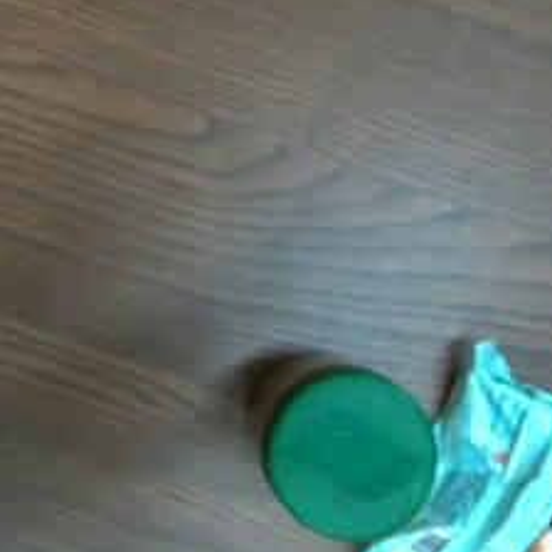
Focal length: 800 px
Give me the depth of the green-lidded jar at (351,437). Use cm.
30.8 cm.

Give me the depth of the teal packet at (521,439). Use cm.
35.5 cm.

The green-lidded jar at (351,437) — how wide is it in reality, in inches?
2.6 in.

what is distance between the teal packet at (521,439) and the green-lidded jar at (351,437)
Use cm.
9.7 cm.

